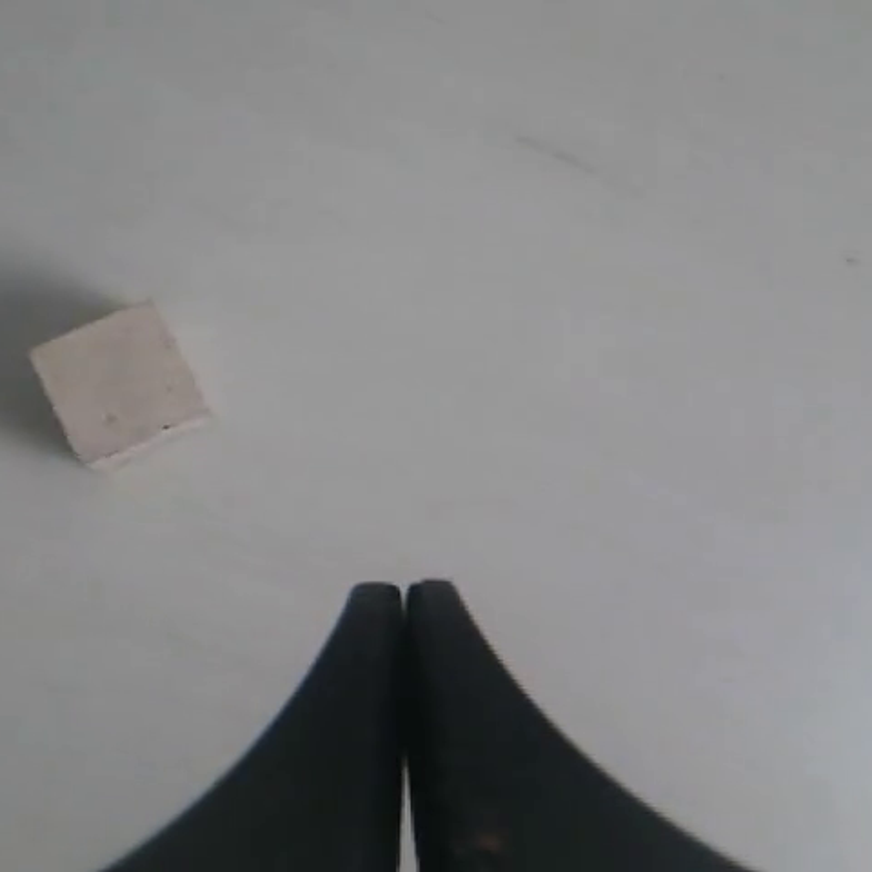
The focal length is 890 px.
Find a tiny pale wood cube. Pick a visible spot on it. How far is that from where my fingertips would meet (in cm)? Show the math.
Where the fingertips would meet: pixel (404, 653), depth ≈ 12.0 cm
Tiny pale wood cube: pixel (124, 391), depth ≈ 26.1 cm
Ahead = object depth - fingertip depth = 26.1 - 12.0 = 14.1 cm
Right of the fingertips ≈ -8.0 cm
Down from the fingertips ≈ -3.7 cm
Straight-line distance = √(ahead² + right² + down²) = √(14.1² + (-8.0)² + (-3.7)²) = 16.6 cm
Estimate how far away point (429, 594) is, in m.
0.112
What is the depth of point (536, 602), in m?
0.309
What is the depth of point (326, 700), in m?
0.087
